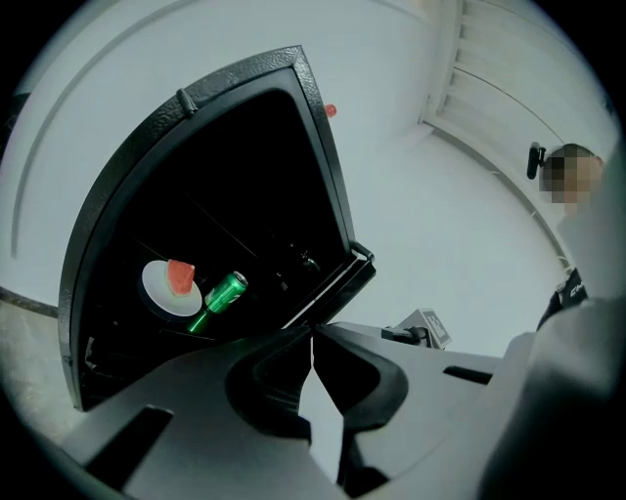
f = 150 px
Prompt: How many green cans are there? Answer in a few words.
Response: One green can.

Prompt: Work out how far pixel (330, 182) is from the can @ (225, 292). No need to be exact.
Response: 14 inches

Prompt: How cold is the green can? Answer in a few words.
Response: Can't tell from the photo.

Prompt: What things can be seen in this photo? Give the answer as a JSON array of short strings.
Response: ["green can", "white plate", "red wedge-shaped item", "black open compartment", "gripper", "person with a pixelated face", "white wall"]

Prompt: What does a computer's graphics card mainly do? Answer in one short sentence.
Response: It processes and produces the images shown on the screen.

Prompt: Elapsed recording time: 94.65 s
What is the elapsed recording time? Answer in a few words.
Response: 94.65 s

